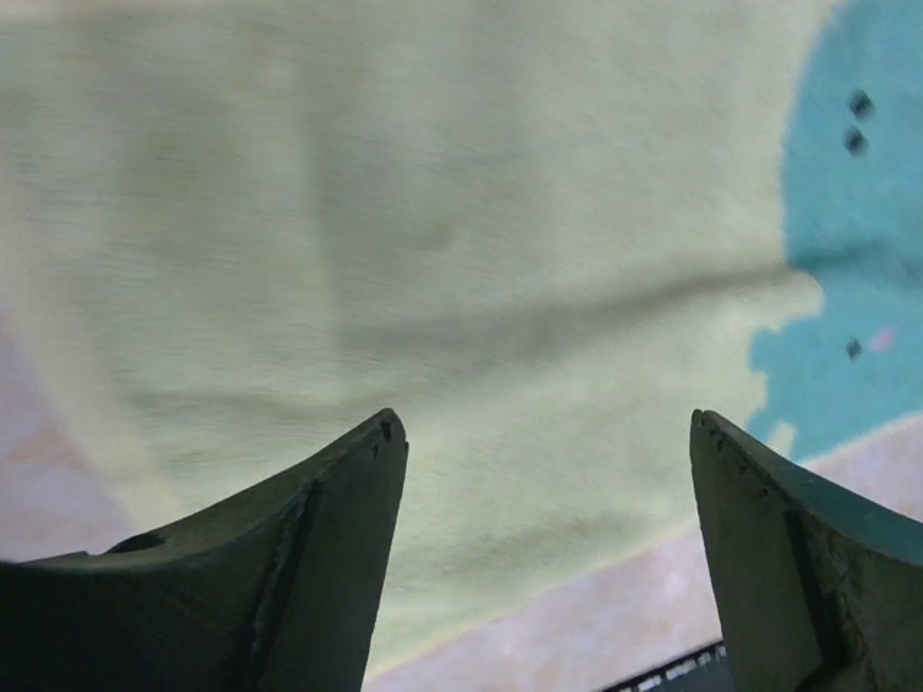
the towel at (551, 222) along-axis distance ahead of gripper: 8.3 cm.
